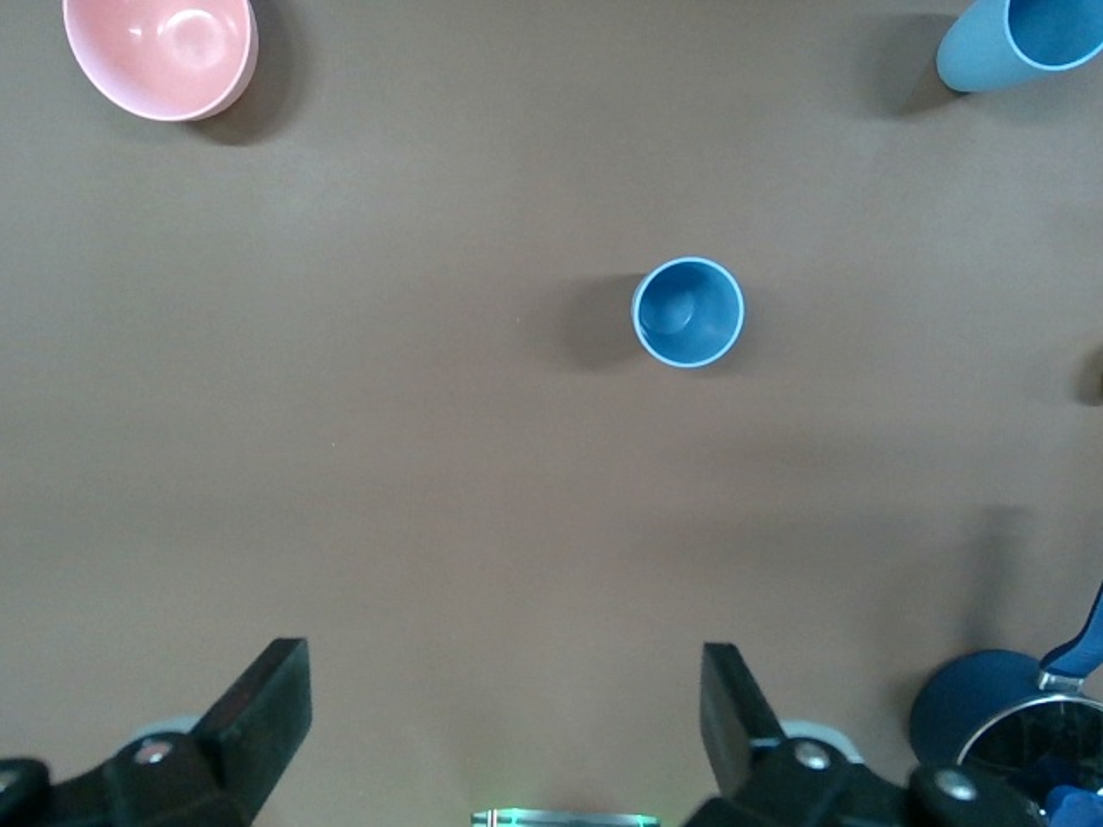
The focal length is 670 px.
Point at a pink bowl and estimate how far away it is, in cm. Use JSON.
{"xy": [166, 59], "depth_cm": 52.7}
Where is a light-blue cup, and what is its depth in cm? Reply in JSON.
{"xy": [686, 305], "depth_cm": 57.6}
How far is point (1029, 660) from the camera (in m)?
0.627
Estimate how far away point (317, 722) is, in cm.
67.0
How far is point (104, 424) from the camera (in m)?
0.605
